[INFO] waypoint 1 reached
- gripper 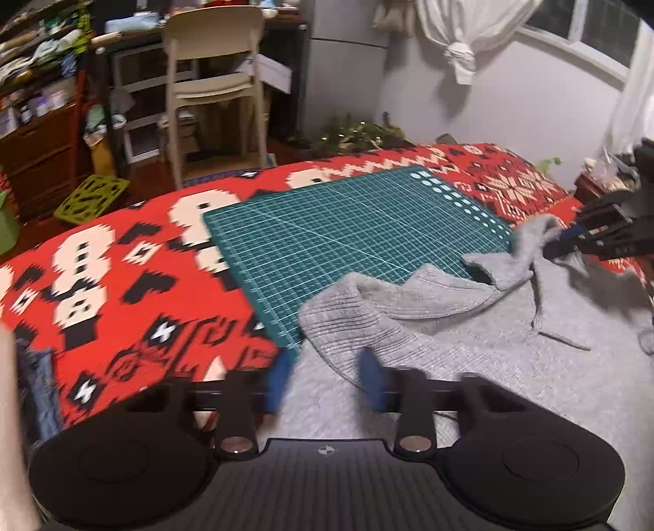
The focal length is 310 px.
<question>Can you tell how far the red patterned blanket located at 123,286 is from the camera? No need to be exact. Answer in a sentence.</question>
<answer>The scene depth at the red patterned blanket located at 123,286 is 195 millimetres.</answer>
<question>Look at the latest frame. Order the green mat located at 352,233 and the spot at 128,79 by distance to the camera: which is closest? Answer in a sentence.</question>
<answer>Depth-wise, of the green mat located at 352,233 and the spot at 128,79, the nearer is the green mat located at 352,233.</answer>
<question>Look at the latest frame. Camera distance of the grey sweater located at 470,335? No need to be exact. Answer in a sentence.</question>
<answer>The grey sweater located at 470,335 sits 196 millimetres from the camera.</answer>
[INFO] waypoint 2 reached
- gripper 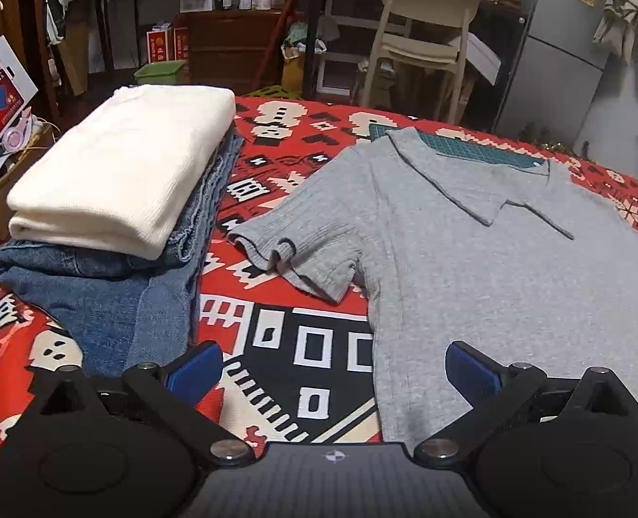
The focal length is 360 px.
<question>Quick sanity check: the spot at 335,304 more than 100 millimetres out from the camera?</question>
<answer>Yes.</answer>
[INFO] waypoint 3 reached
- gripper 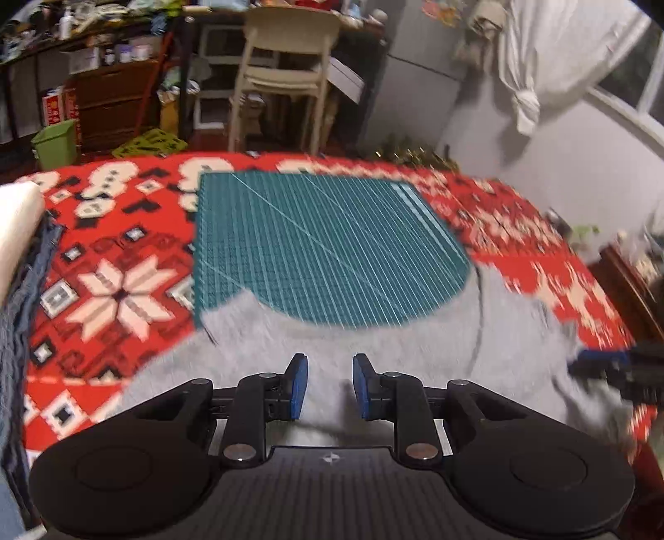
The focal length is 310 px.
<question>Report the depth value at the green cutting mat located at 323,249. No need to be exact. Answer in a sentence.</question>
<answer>Seen from the camera, the green cutting mat located at 323,249 lies at a depth of 290 millimetres.</answer>
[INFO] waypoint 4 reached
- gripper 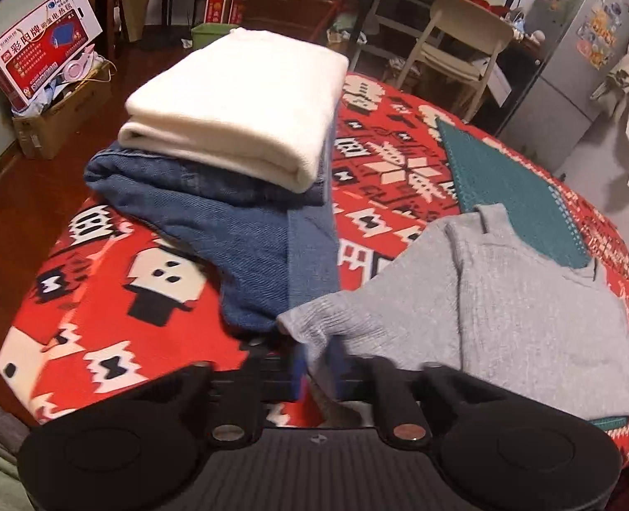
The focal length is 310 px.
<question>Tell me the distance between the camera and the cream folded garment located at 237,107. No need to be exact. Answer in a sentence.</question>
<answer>From the viewpoint of this photo, the cream folded garment located at 237,107 is 177 millimetres away.</answer>
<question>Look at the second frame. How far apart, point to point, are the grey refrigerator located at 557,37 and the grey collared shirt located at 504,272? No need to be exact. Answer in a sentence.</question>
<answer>A straight line from the grey refrigerator located at 557,37 to the grey collared shirt located at 504,272 would be 1638 millimetres long.</answer>
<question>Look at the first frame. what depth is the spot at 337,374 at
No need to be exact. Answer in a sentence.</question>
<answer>The spot at 337,374 appears at a camera distance of 156 millimetres.</answer>
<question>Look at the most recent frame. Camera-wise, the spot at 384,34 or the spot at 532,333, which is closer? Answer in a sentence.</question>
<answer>In the comparison between the spot at 384,34 and the spot at 532,333, the closer to the camera is the spot at 532,333.</answer>
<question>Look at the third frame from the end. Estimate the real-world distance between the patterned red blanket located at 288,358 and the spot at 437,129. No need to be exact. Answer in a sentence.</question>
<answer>The patterned red blanket located at 288,358 and the spot at 437,129 are 422 millimetres apart.</answer>
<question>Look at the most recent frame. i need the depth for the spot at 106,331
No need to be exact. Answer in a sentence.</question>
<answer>The spot at 106,331 appears at a camera distance of 144 millimetres.</answer>
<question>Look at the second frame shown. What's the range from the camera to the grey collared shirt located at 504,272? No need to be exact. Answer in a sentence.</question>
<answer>The camera sees the grey collared shirt located at 504,272 at a depth of 278 millimetres.</answer>
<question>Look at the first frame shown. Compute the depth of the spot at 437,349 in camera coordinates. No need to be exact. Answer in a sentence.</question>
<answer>From the lens, the spot at 437,349 is about 171 millimetres away.</answer>
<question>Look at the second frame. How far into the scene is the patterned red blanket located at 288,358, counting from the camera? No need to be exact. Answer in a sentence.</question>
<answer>From the lens, the patterned red blanket located at 288,358 is about 214 millimetres away.</answer>
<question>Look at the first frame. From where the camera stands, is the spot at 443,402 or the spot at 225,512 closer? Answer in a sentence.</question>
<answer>Of the spot at 443,402 and the spot at 225,512, the camera is closer to the spot at 225,512.</answer>
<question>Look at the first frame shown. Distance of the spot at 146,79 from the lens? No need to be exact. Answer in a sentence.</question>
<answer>The estimated depth of the spot at 146,79 from the camera is 1098 millimetres.</answer>
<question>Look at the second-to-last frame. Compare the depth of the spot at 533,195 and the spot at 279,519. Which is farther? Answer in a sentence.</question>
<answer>Seen from the camera, of the spot at 533,195 and the spot at 279,519 the further one is the spot at 533,195.</answer>
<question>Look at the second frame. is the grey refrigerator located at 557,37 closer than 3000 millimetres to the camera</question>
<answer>Yes.</answer>
